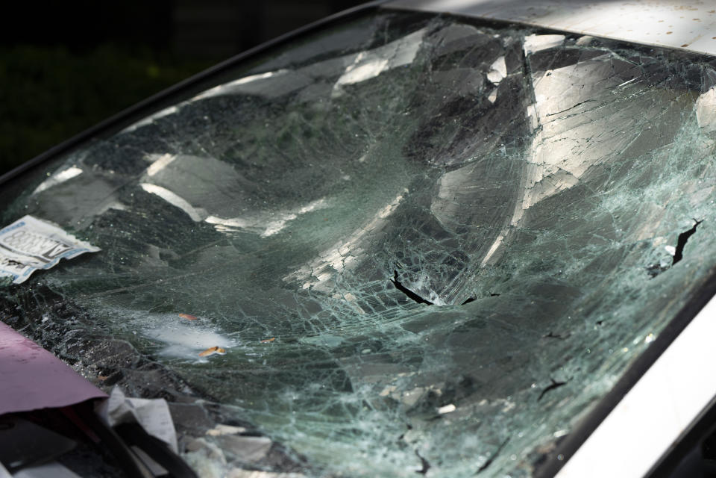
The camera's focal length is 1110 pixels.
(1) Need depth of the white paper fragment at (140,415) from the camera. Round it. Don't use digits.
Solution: One hundred fifty-four centimetres
